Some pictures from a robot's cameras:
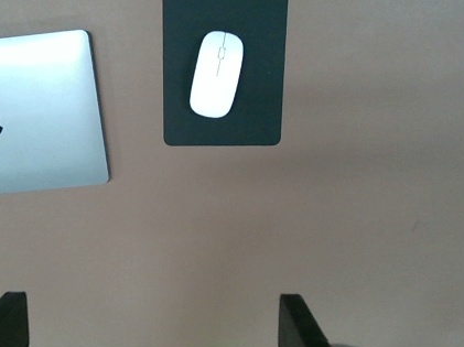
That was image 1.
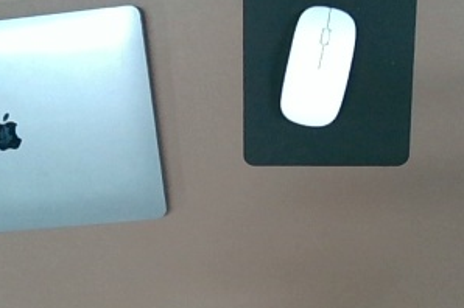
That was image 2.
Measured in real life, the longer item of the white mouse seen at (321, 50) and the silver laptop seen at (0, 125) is the silver laptop.
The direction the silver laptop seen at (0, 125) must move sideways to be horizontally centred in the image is right.
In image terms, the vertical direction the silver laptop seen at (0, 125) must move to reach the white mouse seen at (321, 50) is up.
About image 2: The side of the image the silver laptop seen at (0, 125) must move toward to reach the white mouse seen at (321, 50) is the right.
